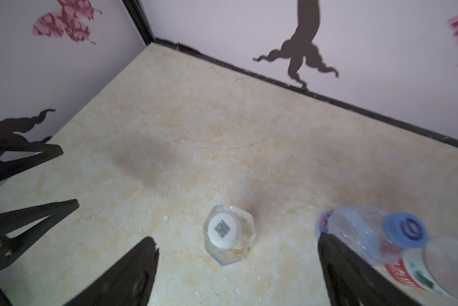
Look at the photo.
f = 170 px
Exercise: find the lateral displacement from the fingertips to the red-labelled bottle at [399, 272]. Use meters.

right 0.242 m

Give me the depth of the red-labelled bottle at [399, 272]. Use meters.

approximately 0.258 m

The red-labelled bottle at [399, 272]: does the gripper go up or down in its camera picture to point straight at it?

down

